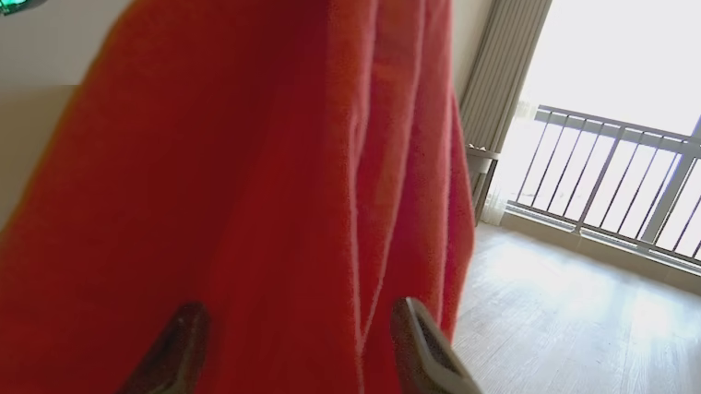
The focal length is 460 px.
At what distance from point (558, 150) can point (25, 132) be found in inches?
128.47

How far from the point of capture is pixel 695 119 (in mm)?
3053

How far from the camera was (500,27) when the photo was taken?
3.396m

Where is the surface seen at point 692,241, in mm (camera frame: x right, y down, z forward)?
(2138, 287, 3067)

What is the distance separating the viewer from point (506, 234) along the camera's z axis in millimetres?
3193

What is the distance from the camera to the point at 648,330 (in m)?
2.028

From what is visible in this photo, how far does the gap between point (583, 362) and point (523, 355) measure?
0.763ft

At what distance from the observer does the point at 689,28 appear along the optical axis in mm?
3060

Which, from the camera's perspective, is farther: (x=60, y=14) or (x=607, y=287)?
(x=607, y=287)

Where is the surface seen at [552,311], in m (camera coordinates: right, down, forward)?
(0.842, 0.483, 1.972)

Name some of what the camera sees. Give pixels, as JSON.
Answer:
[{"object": "clothing", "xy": [258, 184]}]

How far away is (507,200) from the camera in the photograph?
3.571 m

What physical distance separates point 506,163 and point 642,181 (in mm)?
831

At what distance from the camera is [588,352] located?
1.639 meters

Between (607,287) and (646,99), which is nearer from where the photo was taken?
(607,287)

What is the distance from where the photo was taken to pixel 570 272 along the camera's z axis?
105.22 inches

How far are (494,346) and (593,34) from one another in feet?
8.760

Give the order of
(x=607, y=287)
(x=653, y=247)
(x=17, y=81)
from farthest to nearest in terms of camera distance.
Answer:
(x=653, y=247), (x=607, y=287), (x=17, y=81)
